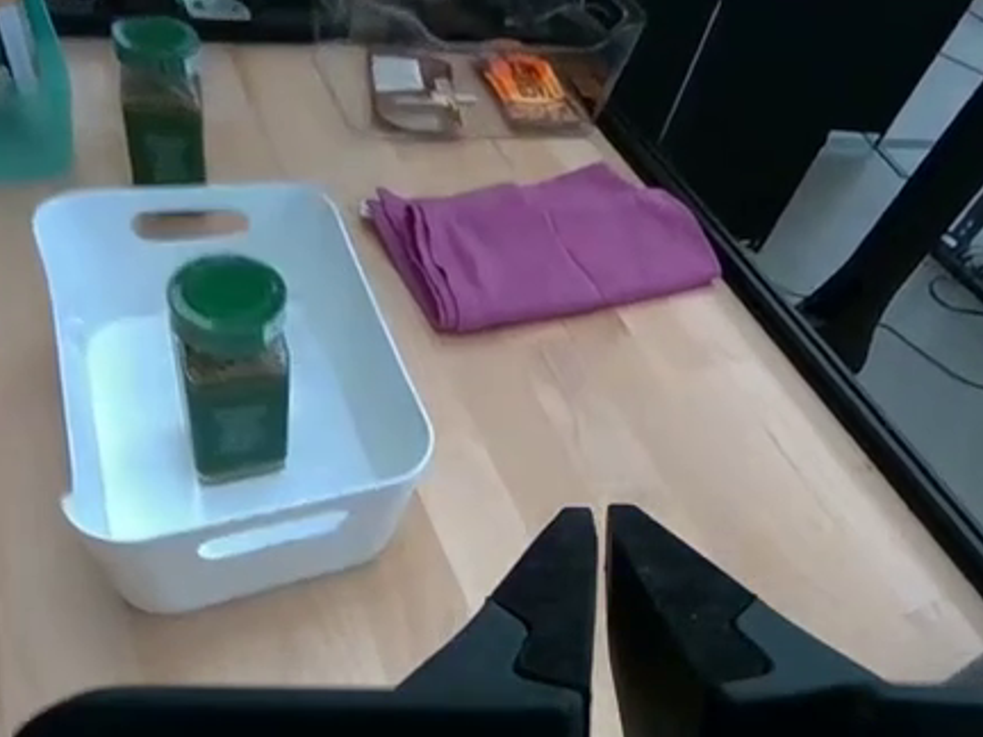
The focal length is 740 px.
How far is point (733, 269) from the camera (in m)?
0.57
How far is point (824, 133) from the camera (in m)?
1.95
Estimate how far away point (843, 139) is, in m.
2.89
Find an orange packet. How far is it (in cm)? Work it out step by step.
Pixel: (524, 78)
Edges: (502, 109), (558, 78)
Size in the image = √((558 − 502)² + (109 − 78)²) = 64 px
Real size ≈ 5.1 cm
Depth = focal length × real size / size in the image = 740 × 5.1 / 64 = 59.0 cm
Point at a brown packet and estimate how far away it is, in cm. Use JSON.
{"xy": [403, 78], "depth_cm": 56.2}
